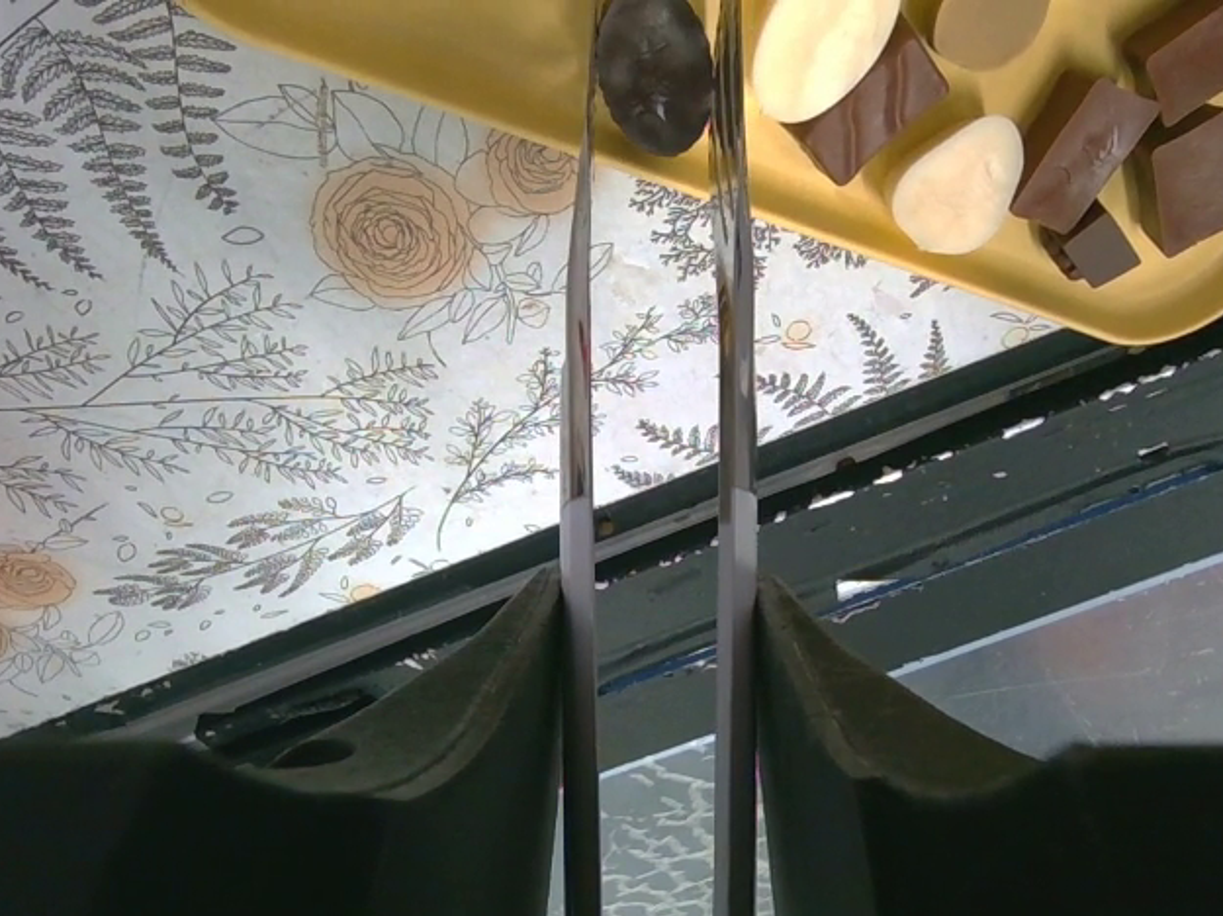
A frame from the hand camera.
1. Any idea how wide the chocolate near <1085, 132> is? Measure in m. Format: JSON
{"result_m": 0.023}
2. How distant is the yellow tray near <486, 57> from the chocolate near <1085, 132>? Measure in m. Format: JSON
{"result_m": 0.144}
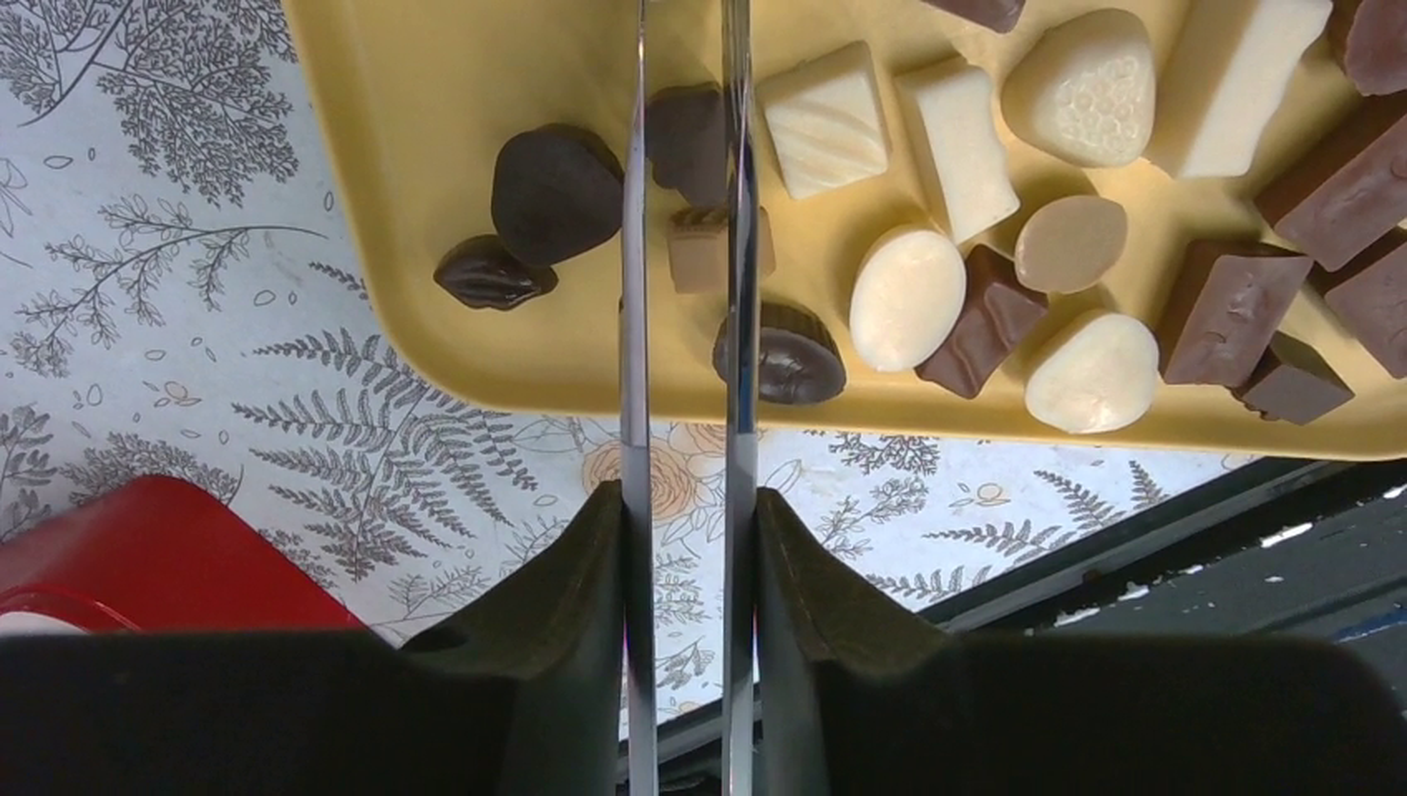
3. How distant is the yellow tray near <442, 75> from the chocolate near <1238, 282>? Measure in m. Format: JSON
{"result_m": 0.195}
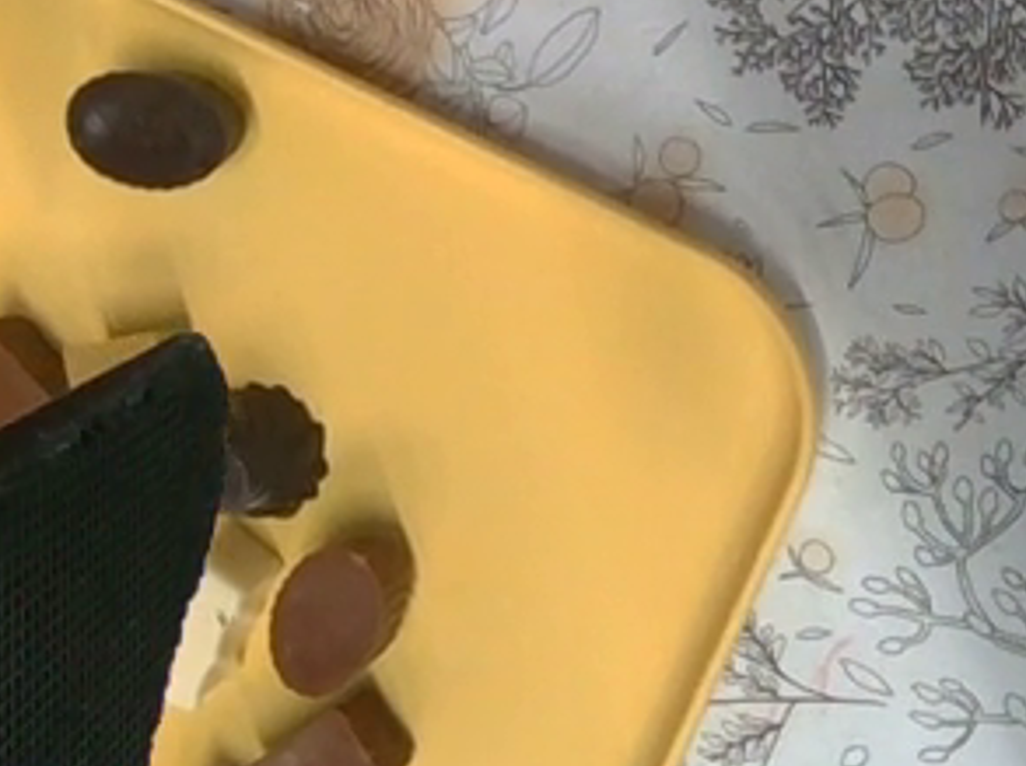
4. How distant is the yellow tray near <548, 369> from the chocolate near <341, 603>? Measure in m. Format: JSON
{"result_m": 0.064}
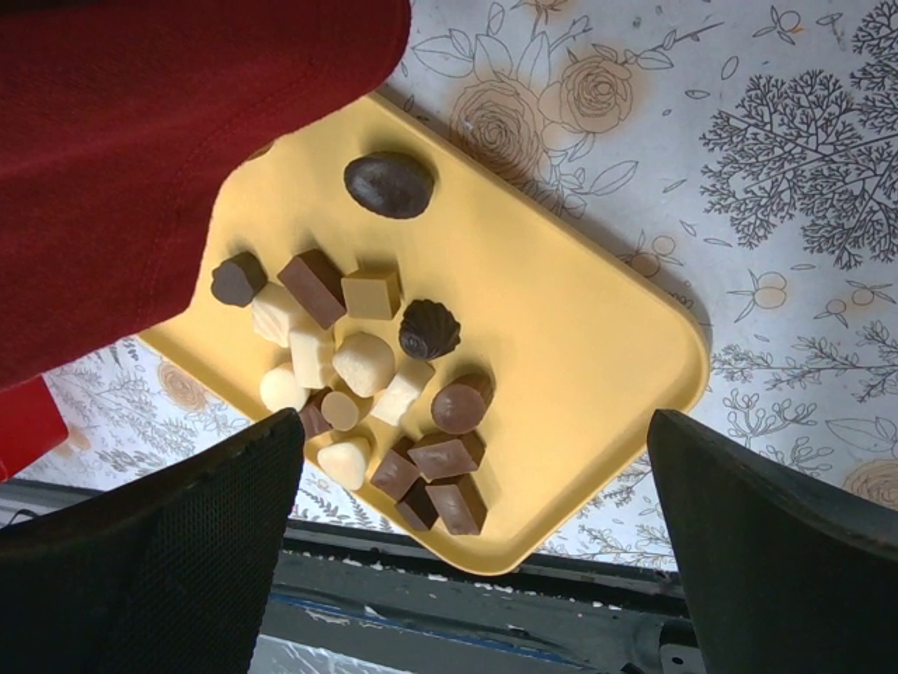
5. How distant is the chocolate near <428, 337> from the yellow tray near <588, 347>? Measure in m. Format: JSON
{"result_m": 0.073}
